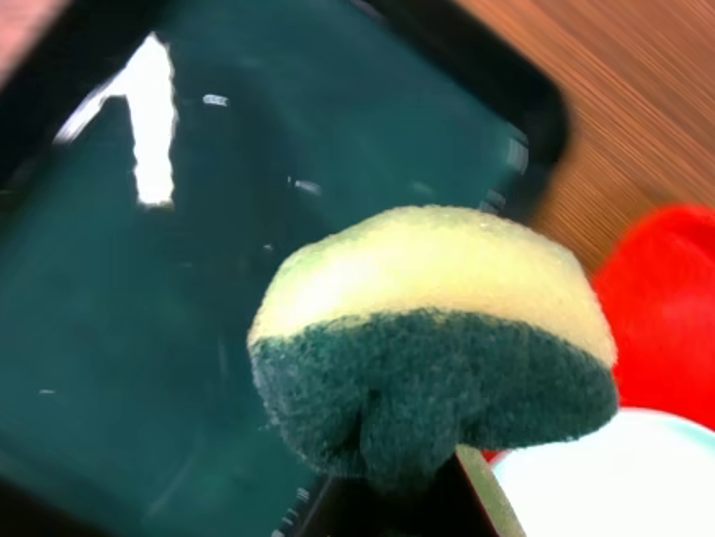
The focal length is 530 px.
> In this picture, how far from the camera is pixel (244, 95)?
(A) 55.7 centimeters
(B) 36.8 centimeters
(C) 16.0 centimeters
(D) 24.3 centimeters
D
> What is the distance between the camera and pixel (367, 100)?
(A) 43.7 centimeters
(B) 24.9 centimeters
B
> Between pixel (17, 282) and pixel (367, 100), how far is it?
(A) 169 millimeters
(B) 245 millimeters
A
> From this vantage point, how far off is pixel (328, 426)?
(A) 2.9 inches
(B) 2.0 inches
A
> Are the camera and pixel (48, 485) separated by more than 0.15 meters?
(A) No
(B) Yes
B
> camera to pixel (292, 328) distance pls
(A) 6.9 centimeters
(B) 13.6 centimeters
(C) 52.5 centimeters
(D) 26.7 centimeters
A
